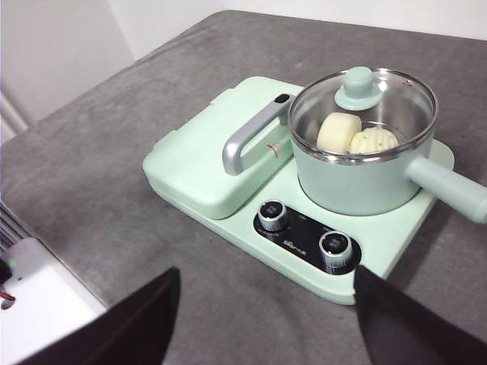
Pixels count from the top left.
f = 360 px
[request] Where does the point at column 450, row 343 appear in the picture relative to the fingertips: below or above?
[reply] below
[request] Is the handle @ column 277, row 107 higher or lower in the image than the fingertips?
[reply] higher
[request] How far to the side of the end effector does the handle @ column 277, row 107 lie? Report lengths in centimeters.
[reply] right by 1.6
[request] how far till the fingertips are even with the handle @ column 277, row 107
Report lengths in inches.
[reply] 14.6
